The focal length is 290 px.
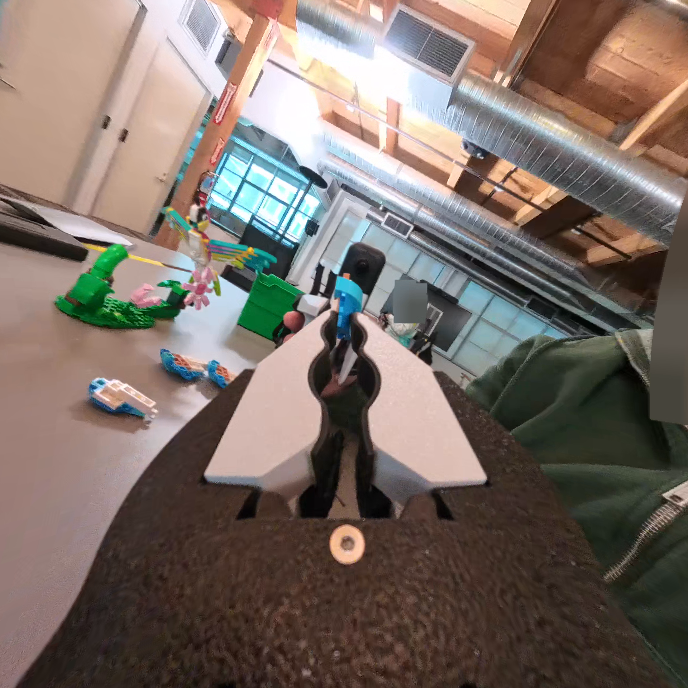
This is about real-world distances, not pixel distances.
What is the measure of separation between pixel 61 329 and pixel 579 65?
12.672ft

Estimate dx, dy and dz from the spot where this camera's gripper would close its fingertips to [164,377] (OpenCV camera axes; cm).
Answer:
(-16.7, 4.7, 11.6)

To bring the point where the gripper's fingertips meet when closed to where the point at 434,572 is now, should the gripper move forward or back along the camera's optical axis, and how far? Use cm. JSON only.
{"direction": "back", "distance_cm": 10.6}

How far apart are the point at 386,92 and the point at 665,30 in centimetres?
192.9

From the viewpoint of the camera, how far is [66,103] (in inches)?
118.96

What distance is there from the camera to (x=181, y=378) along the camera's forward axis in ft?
0.92

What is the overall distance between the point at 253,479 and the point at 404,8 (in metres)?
3.34

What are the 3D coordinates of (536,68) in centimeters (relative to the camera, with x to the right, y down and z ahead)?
(173.6, -248.2, 260.1)

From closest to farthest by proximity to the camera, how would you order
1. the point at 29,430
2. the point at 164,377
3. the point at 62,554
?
the point at 62,554 < the point at 29,430 < the point at 164,377

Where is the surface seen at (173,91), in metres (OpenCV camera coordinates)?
(-2.280, -3.375, 3.854)

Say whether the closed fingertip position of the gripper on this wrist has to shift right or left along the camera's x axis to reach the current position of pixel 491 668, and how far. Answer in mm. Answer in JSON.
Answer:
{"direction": "right", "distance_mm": 19}

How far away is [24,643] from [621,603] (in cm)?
29.2

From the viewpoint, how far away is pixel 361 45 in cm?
237.5

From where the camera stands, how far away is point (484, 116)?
2.34 metres

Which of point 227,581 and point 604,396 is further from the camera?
point 604,396

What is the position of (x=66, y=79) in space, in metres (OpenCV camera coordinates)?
(-2.812, -2.682, 2.921)

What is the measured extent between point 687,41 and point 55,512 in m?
3.72

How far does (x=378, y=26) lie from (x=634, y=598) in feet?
11.32

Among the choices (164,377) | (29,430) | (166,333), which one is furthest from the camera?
(166,333)

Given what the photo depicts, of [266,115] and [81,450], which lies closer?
[81,450]

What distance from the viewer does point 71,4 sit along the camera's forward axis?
2.68 m

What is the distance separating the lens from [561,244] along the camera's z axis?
4.61 meters

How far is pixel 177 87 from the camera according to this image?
12.691 ft

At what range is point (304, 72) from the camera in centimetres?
403.5

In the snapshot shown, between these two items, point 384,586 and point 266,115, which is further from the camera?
point 266,115

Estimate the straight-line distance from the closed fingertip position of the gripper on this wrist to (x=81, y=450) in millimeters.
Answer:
166

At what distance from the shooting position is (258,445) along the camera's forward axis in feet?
0.23
